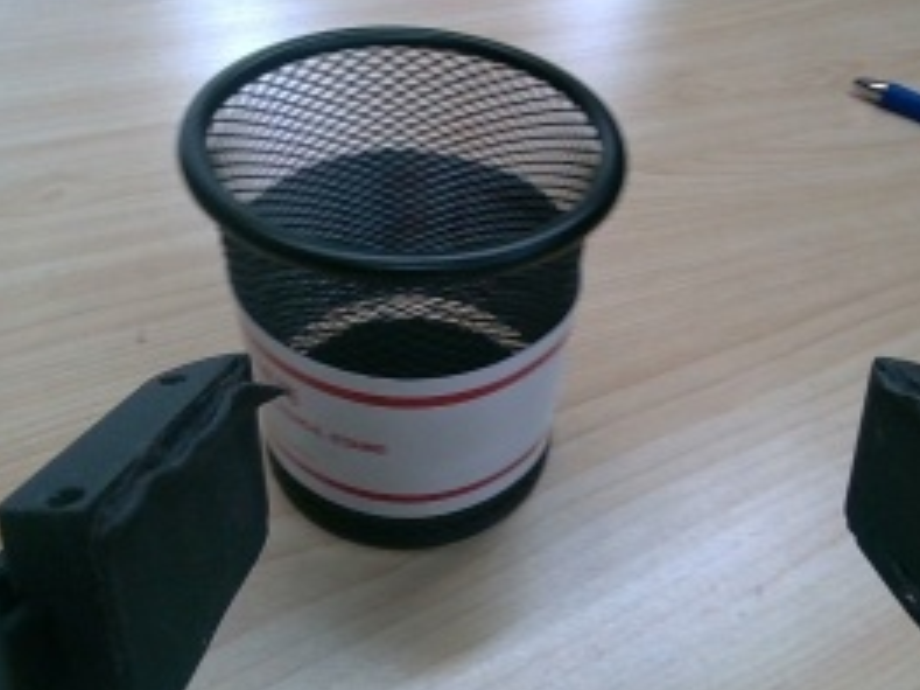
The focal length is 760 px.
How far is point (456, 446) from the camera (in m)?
0.174
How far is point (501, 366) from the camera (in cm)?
16.0
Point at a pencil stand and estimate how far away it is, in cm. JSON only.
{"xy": [404, 155], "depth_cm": 18.8}
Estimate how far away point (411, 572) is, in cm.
19.9
